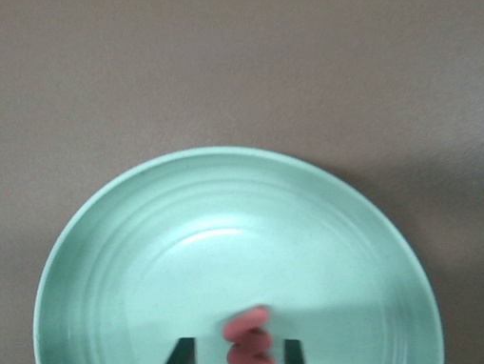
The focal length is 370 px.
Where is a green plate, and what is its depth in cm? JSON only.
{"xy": [204, 233], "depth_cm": 19.2}
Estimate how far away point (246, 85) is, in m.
0.185
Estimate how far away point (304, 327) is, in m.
0.193
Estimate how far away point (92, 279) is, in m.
0.197
